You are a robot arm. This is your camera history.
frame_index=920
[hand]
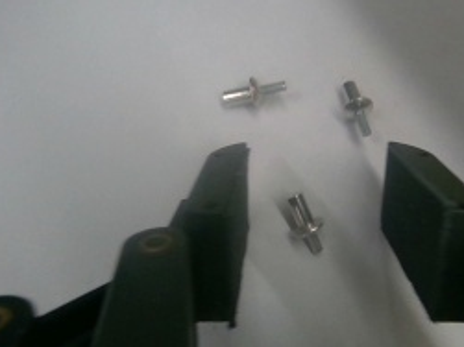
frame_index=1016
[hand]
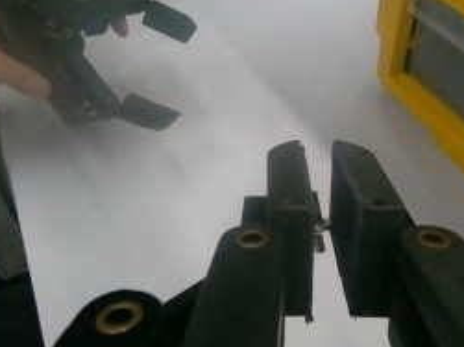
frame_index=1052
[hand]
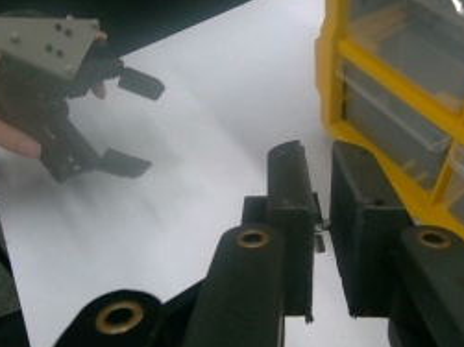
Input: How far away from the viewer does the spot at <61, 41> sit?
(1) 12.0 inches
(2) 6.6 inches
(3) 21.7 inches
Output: (1)
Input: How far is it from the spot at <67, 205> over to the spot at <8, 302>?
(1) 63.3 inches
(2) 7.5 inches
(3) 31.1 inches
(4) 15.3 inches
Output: (3)
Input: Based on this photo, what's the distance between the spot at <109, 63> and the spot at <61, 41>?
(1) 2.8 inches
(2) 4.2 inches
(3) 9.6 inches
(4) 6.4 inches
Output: (1)
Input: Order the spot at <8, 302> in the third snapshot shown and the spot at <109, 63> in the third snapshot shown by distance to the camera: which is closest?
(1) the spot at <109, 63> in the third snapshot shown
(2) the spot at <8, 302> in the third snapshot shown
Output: (1)
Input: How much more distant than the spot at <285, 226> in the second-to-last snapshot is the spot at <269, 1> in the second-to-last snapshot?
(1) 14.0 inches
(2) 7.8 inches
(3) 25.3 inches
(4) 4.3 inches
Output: (1)
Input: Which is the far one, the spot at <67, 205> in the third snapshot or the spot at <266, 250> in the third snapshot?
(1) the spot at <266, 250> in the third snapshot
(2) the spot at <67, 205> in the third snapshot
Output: (2)
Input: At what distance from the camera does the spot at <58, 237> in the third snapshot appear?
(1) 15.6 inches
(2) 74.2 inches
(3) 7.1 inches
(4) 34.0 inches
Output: (1)
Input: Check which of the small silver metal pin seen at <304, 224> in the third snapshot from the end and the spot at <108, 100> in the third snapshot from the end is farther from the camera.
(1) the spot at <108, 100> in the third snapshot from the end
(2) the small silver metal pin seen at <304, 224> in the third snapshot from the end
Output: (1)
